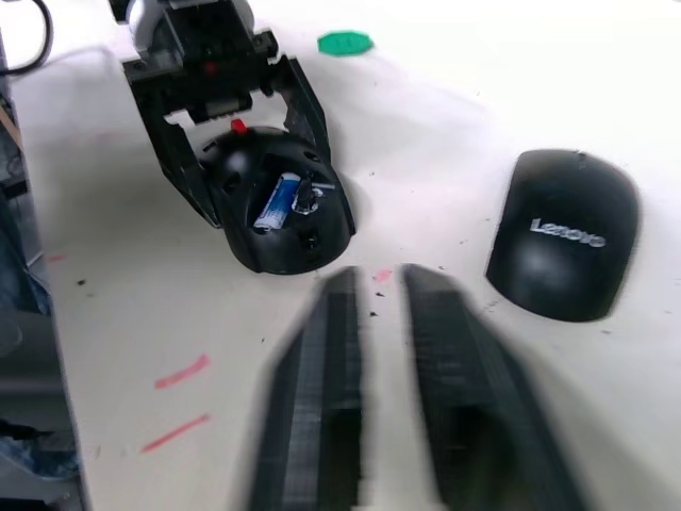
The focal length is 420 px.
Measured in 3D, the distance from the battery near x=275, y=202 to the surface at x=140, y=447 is 10.5 cm.
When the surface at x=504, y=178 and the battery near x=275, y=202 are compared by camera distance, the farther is the surface at x=504, y=178.
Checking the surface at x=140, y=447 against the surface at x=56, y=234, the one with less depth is the surface at x=140, y=447.
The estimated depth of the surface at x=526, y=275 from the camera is 16.2 cm.
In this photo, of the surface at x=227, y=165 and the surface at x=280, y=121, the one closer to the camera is the surface at x=227, y=165.
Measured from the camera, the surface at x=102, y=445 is 13.4 cm away.
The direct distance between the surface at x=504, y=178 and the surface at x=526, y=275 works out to 7.5 cm.
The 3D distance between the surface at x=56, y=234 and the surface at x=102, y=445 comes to 12.1 cm.
